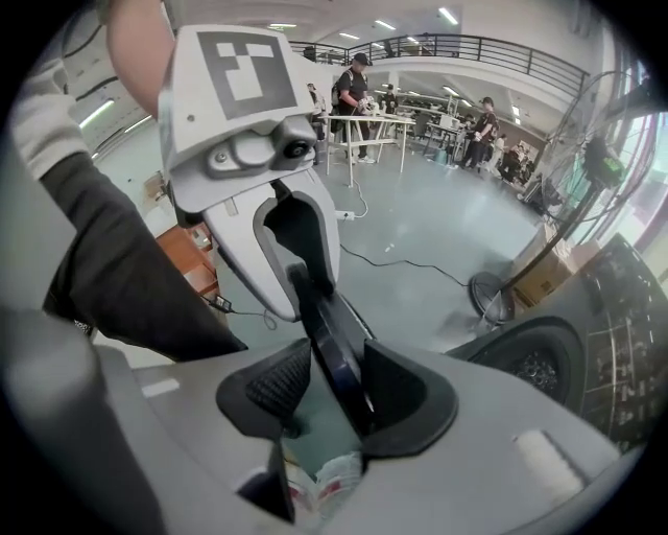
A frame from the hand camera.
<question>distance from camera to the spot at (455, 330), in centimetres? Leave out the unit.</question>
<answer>71.7</answer>
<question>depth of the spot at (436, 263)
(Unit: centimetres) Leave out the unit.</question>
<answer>102.5</answer>
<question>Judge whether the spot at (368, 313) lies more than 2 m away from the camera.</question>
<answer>no</answer>
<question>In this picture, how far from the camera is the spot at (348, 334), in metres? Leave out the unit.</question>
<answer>0.115</answer>
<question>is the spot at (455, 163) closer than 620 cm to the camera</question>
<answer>yes</answer>
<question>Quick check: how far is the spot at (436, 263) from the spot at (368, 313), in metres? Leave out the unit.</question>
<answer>0.639</answer>
